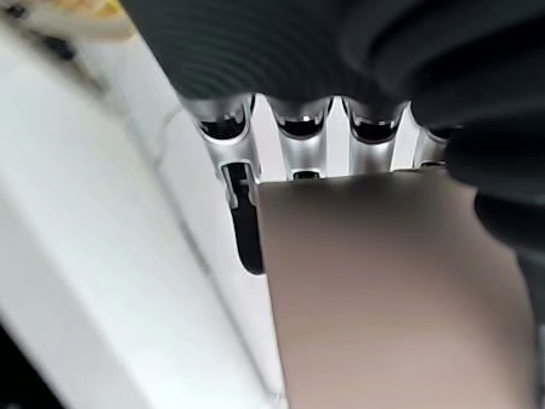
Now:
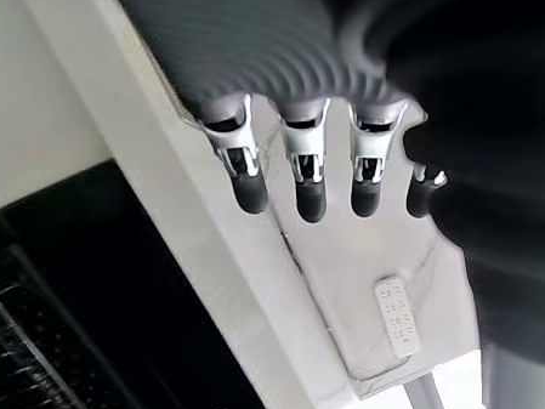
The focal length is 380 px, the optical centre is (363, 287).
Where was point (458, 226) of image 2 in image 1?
on the gripper
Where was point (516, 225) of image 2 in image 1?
on the gripper
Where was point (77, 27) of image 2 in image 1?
out of view
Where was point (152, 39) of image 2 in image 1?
on the gripper
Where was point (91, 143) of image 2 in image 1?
out of view
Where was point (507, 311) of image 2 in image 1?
on the gripper
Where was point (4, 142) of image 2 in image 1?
out of view
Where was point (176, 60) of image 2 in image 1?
on the gripper
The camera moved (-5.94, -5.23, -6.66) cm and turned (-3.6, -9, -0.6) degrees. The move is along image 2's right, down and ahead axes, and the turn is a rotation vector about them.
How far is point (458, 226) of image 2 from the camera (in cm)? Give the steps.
In image 1: it moves with the camera, so can't triangulate
Depth by eye ≈ 6.7 cm
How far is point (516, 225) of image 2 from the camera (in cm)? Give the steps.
In image 1: it moves with the camera, so can't triangulate
Depth by eye ≈ 5.9 cm
